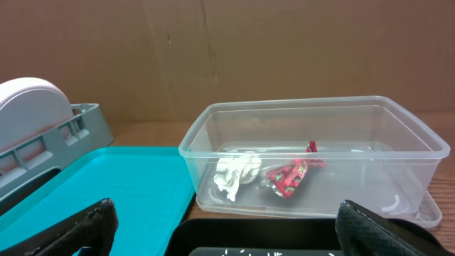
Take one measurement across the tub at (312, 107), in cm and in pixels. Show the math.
Physical size: about 29.8 cm
Opposite edges: (179, 146), (438, 164)
Size in the image = sqrt((438 - 179)^2 + (164 - 146)^2) = 260 px
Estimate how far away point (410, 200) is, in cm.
28.8
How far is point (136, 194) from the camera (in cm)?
40.0
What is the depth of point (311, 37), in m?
0.52
